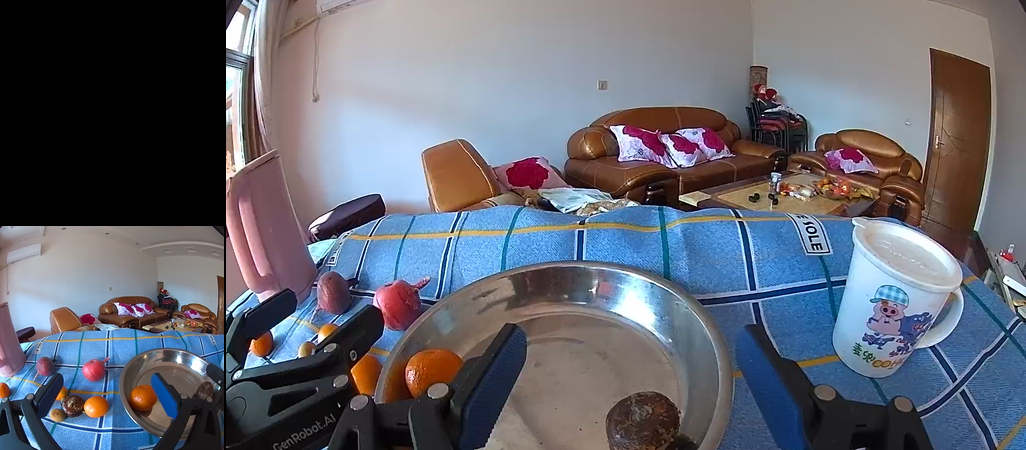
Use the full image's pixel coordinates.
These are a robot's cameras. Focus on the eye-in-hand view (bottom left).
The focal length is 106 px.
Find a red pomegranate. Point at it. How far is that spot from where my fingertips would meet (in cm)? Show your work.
Where the fingertips would meet: pixel (106, 371), depth ≈ 13.1 cm
Red pomegranate: pixel (93, 370), depth ≈ 20.3 cm
Ahead = object depth - fingertip depth = 20.3 - 13.1 = 7.2 cm
Right of the fingertips ≈ -2.6 cm
Down from the fingertips ≈ 1.7 cm
Straight-line distance = sqrt(ahead^2 + right^2 + down^2) = sqrt(7.2^2 + (-2.6)^2 + 1.7^2) = 7.8 cm
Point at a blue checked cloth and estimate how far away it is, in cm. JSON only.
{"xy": [120, 345], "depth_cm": 28.3}
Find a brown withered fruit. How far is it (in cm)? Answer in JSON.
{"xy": [72, 405], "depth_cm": 14.3}
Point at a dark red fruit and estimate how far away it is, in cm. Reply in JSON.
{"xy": [45, 366], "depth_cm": 22.3}
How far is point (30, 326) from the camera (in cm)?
184.3
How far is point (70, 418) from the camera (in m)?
0.14
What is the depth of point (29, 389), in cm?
18.8
